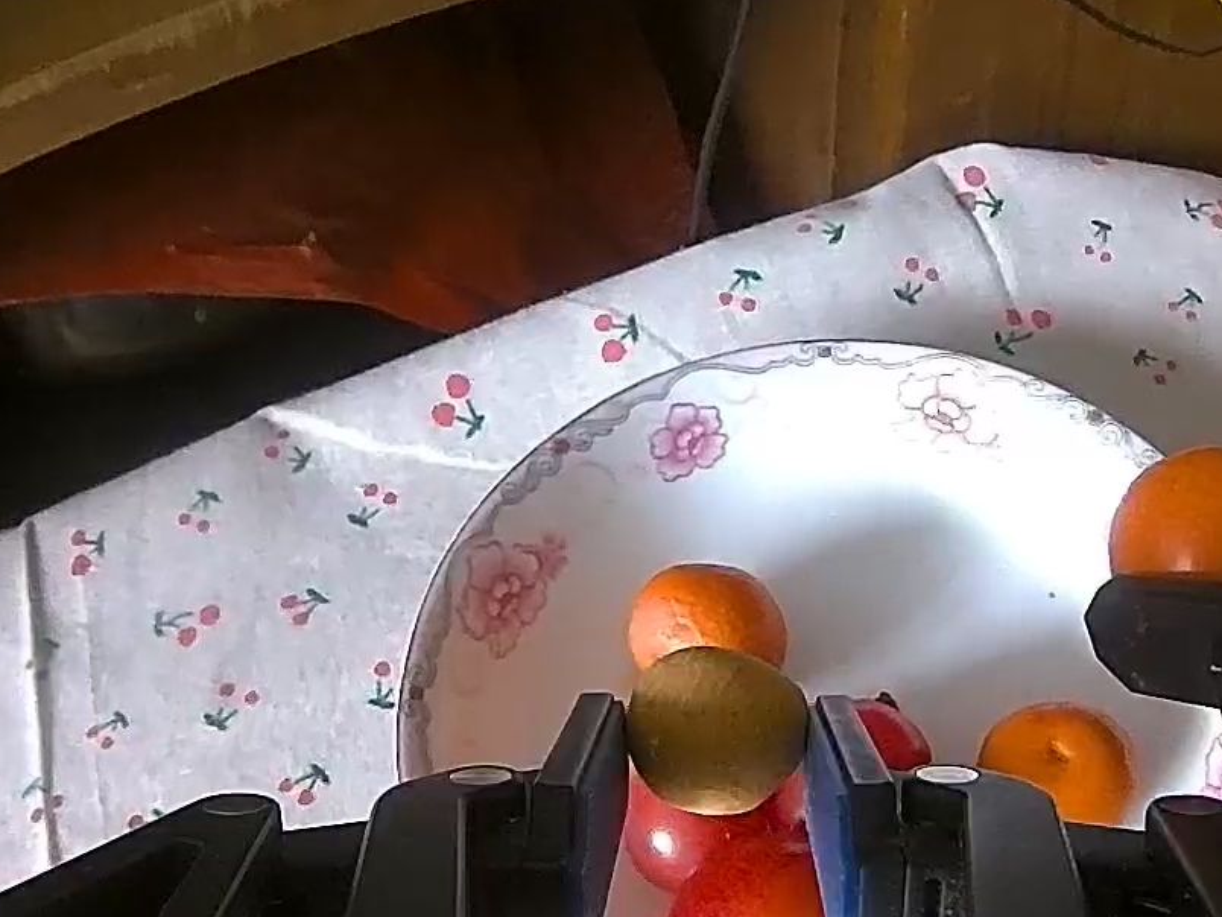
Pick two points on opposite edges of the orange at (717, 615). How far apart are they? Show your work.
Real size ≈ 3.1 cm
Edges: (629, 617), (781, 614)
Size in the image = √((781 - 629)² + (617 - 614)²) = 152 px
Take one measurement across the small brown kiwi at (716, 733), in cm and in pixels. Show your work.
Real size ≈ 2.2 cm
Edges: (716, 647), (716, 814)
Size in the image = 814 - 647 = 167 px
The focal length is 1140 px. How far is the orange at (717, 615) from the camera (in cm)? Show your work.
Depth = focal length · real size / size in the image = 1140 · 3.1 / 152 = 23.2 cm
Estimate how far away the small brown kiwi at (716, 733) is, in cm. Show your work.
Depth = focal length · real size / size in the image = 1140 · 2.2 / 167 = 15.0 cm
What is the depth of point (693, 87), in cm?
45.3
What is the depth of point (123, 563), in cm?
27.6
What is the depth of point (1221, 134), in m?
0.358
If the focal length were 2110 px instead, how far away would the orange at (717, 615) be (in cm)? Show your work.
Depth = focal length · real size / size in the image = 2110 · 3.1 / 152 = 43.0 cm
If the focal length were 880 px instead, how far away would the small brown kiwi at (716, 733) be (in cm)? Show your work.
Depth = focal length · real size / size in the image = 880 · 2.2 / 167 = 11.6 cm
